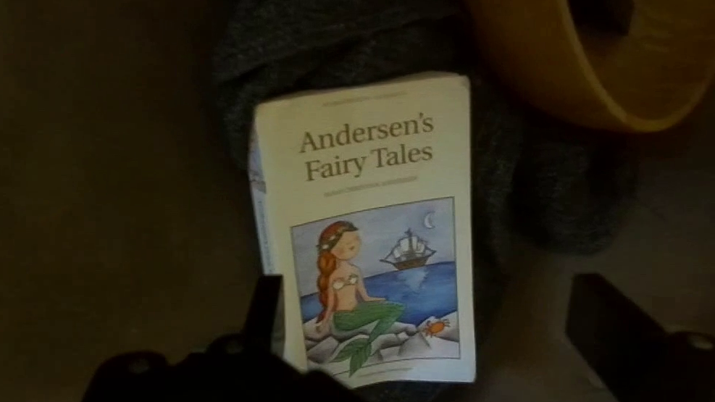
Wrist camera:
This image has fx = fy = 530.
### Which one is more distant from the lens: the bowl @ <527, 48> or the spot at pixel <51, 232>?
The bowl @ <527, 48> is deeper.

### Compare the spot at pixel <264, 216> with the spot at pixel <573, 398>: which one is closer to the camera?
Closer: the spot at pixel <264, 216>

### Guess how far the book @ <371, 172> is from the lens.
Estimated at 31.6 centimeters.

